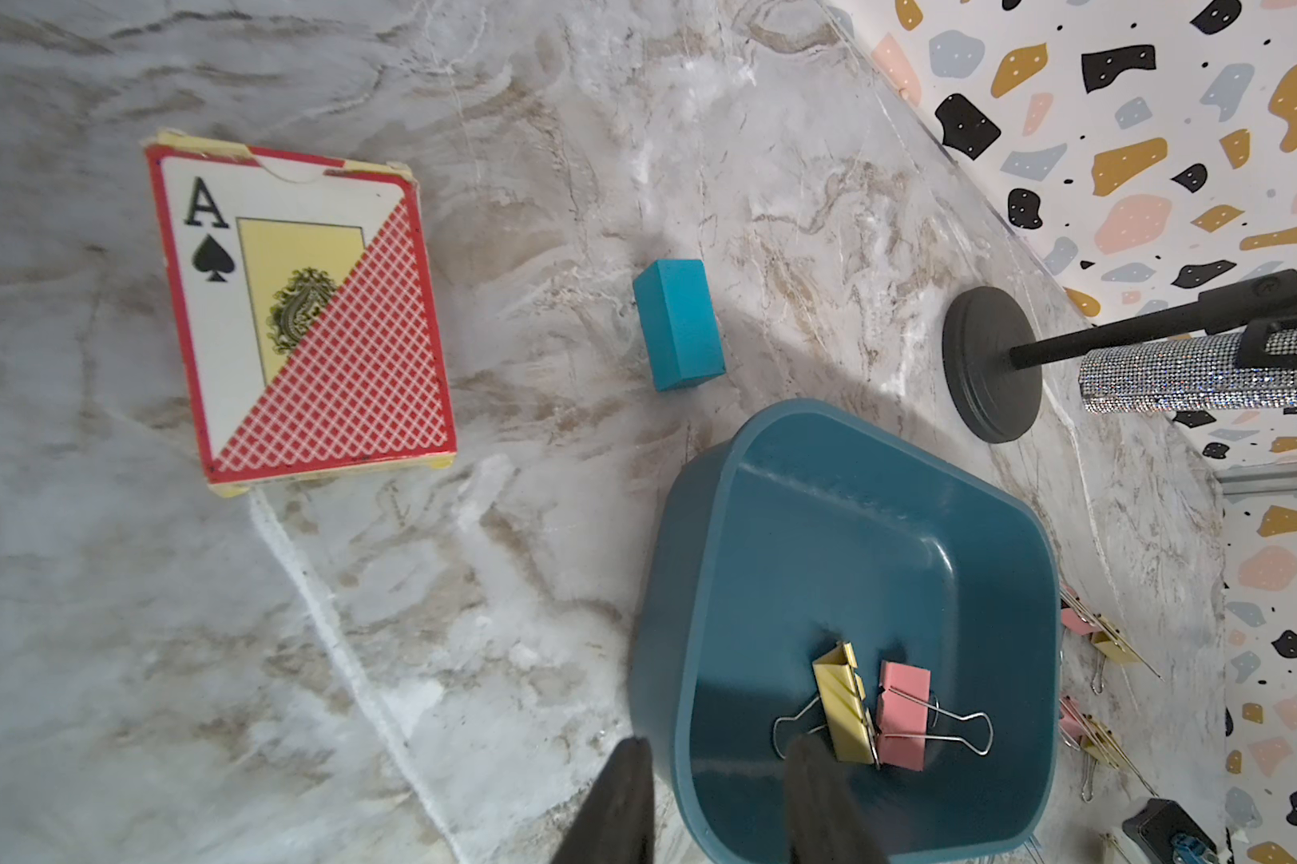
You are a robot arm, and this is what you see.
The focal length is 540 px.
how long is the playing-card pack actually, not in the image
Roughly is fine. ~4 inches
Which object lies further away from the lens, the dark teal storage box or the small bright teal block @ [680, 327]? the dark teal storage box
Taking depth into account, what's the distance between the playing-card pack @ [291, 234] and the small bright teal block @ [680, 327]? Roughly is fine. ~5 inches
For the small bright teal block @ [680, 327], is its width over 0.63 inches? Yes or no? yes
